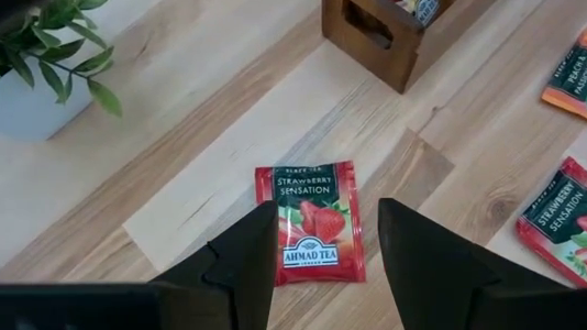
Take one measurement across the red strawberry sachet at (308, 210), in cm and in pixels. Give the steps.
True size ≈ 6.9 cm
Endpoints: (306, 167), (313, 279)
Size in pixels = √((313 - 306)² + (279 - 167)²) = 112 px
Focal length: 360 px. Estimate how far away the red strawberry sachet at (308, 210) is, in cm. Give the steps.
Distance from the camera = focal length · true size / size in pixels = 360 · 6.9 / 112 = 22.2 cm
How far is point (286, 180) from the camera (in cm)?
23.1
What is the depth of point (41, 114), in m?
0.237
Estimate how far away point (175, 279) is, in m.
0.060
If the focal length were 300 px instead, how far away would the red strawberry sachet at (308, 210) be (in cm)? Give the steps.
Distance from the camera = focal length · true size / size in pixels = 300 · 6.9 / 112 = 18.5 cm
